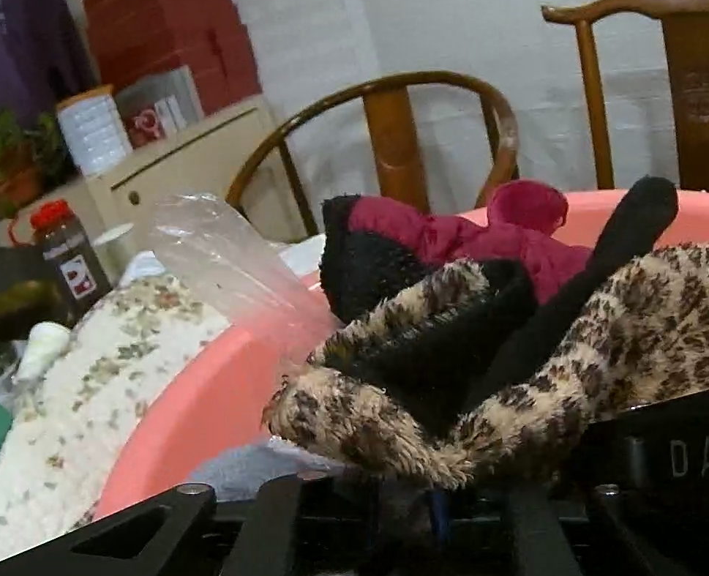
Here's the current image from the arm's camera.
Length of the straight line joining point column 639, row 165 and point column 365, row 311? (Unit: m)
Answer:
approx. 1.288 meters
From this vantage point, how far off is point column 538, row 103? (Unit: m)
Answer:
approx. 1.210 meters
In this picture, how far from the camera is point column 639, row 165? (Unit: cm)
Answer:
approx. 118.2 centimeters
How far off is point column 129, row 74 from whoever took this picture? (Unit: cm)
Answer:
approx. 116.5 centimeters
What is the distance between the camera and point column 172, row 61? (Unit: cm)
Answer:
approx. 112.9 centimeters
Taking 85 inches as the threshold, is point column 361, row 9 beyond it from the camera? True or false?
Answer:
false
